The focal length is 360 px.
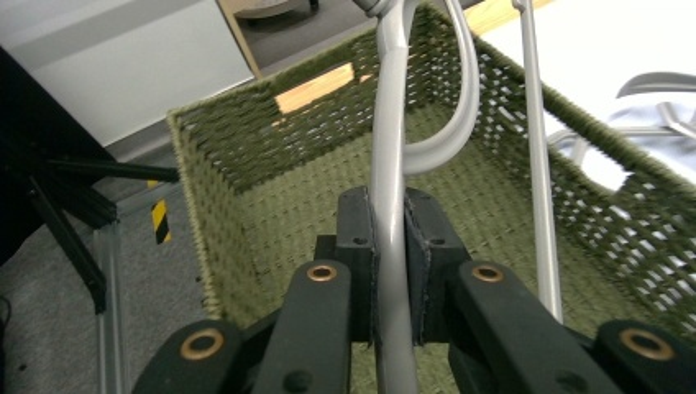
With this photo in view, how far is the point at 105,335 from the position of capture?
990 millimetres

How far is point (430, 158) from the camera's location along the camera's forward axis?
116mm

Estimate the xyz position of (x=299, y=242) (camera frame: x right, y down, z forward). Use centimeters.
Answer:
(-4.7, 4.3, 33.7)

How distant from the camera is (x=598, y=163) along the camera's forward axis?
13.07 inches

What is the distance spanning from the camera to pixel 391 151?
3.87 inches

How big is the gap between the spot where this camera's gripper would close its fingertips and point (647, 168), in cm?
17.5

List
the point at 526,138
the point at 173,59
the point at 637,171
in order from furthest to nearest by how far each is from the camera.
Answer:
the point at 173,59
the point at 526,138
the point at 637,171

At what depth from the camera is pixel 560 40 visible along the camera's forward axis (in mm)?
439

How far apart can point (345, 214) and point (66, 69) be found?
144.5cm

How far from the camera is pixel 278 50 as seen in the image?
167.9 centimetres

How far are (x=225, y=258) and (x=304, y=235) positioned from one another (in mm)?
100

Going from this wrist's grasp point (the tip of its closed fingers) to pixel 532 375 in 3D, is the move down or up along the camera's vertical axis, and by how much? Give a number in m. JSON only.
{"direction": "down", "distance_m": 0.017}

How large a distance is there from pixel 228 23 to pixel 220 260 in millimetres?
1297

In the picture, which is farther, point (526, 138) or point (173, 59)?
point (173, 59)

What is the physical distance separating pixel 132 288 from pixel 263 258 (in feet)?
3.125

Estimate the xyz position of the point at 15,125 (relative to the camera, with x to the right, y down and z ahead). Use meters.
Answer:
(-0.886, -0.190, 0.941)

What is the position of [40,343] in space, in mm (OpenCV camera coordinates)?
(-884, 421, 1014)

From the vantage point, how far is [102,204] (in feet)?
3.917

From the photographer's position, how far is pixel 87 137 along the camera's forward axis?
1101mm

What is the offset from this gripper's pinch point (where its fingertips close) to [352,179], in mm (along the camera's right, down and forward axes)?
(-6, -25, 254)

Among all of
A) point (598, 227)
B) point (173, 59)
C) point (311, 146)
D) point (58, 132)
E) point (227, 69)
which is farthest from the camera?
point (227, 69)

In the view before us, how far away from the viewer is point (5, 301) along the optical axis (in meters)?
1.128

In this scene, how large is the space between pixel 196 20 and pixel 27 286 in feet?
3.408

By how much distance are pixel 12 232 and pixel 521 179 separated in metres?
1.391

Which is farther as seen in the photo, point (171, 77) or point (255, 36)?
point (255, 36)

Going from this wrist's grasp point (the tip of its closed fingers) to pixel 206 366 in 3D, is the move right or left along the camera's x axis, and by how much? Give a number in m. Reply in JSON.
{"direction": "left", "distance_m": 0.031}
